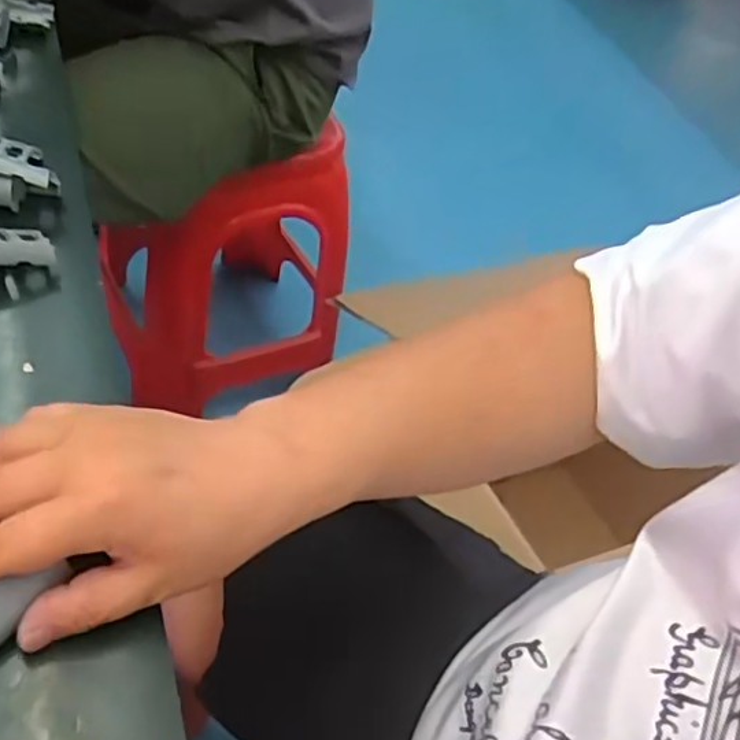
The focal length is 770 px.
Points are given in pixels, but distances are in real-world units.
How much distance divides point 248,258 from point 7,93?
3.111 feet

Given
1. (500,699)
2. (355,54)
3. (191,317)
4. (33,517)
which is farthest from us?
(191,317)

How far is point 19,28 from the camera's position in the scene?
2.094 feet

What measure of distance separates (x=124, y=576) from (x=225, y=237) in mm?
977

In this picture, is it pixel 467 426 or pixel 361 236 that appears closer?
pixel 467 426

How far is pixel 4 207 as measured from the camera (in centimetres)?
47.0

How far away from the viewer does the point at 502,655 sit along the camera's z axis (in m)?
0.369

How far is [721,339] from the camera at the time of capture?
366 millimetres

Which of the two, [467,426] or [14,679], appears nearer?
[14,679]

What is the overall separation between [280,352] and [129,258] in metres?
0.392

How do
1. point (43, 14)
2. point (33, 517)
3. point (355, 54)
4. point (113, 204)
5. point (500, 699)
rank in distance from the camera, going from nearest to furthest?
point (33, 517) < point (500, 699) < point (43, 14) < point (113, 204) < point (355, 54)

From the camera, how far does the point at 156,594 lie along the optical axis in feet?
0.971

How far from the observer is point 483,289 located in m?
1.209

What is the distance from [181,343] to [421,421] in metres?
0.969

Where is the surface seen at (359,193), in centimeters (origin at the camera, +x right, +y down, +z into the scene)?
(-3.0, -28.5, 135.0)

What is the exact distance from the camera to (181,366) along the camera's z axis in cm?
129.2

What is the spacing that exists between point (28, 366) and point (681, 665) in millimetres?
335

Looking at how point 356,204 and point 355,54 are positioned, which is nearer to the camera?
point 355,54

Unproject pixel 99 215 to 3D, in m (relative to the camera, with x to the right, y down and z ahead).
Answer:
(-0.341, -0.192, 0.949)

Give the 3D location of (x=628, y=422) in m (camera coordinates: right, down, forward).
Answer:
(0.125, 0.030, 0.422)

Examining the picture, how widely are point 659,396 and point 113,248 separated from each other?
1258mm

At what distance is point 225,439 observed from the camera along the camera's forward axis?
1.069 ft

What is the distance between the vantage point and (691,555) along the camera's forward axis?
33.7 cm
